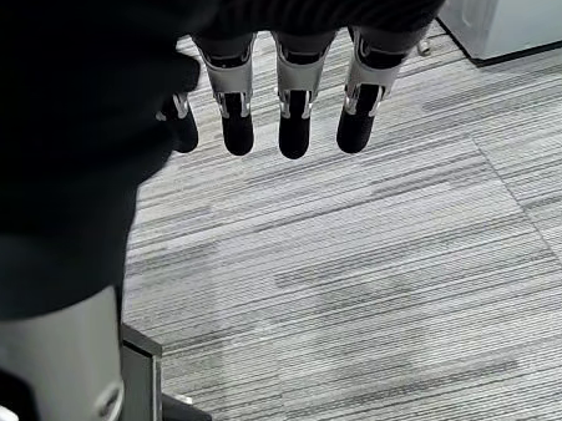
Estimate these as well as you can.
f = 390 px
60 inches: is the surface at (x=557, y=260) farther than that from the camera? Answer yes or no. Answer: No
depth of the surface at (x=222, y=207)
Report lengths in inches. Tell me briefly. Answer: 31.3 inches.
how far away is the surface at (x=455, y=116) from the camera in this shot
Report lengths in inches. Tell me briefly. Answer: Depth: 32.7 inches.
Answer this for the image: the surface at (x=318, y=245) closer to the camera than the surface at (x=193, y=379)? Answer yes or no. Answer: No
